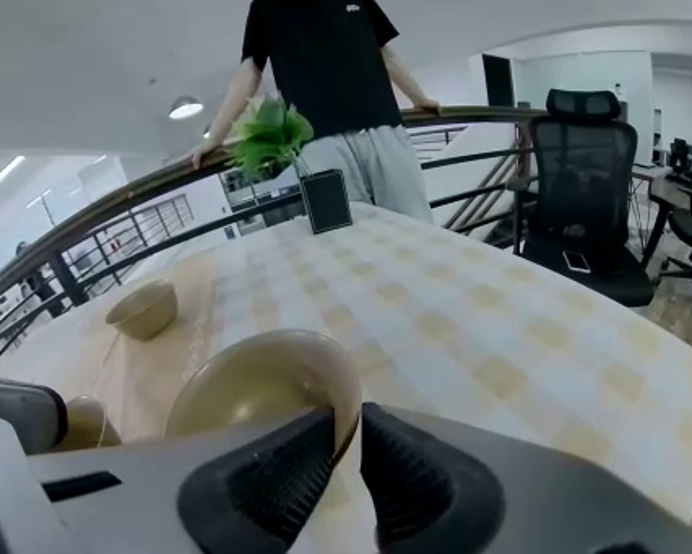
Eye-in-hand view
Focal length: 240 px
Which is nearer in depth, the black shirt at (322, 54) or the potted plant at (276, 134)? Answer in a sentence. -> Of the black shirt at (322, 54) and the potted plant at (276, 134), the one in front from the camera's view is the potted plant.
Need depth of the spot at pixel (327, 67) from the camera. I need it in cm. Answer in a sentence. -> The spot at pixel (327, 67) is at a depth of 56.2 cm.
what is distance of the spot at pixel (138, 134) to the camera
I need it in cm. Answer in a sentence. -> In this image, the depth of the spot at pixel (138, 134) is roughly 321.7 cm.
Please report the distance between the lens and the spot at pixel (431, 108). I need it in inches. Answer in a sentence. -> The depth of the spot at pixel (431, 108) is 33.4 in.
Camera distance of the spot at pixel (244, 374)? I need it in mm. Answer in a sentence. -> The camera is separated from the spot at pixel (244, 374) by 150 mm.
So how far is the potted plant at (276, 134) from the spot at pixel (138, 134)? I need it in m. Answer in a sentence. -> The distance of the potted plant at (276, 134) from the spot at pixel (138, 134) is about 5.067 m.
